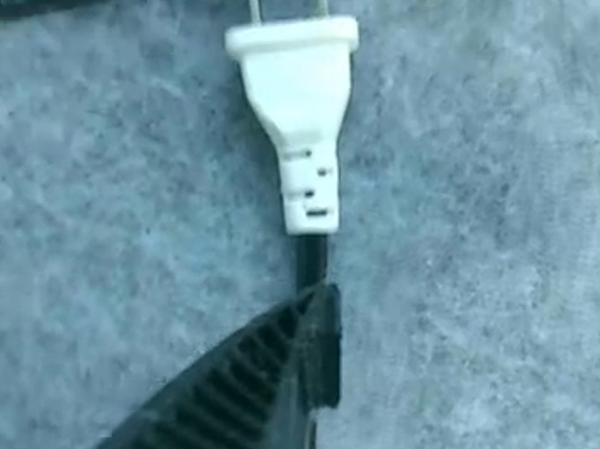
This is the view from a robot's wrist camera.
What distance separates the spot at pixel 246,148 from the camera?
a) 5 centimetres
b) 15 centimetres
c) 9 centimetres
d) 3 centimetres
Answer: b
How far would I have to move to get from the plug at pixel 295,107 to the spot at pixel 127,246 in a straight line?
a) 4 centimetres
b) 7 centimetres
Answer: a
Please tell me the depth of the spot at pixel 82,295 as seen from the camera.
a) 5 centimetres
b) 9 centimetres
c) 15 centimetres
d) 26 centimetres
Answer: c
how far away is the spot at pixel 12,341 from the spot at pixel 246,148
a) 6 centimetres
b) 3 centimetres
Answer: a
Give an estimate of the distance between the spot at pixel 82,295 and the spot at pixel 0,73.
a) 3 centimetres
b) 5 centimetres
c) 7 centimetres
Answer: b
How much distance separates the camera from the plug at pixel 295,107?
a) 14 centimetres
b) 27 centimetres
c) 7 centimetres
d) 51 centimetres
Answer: a
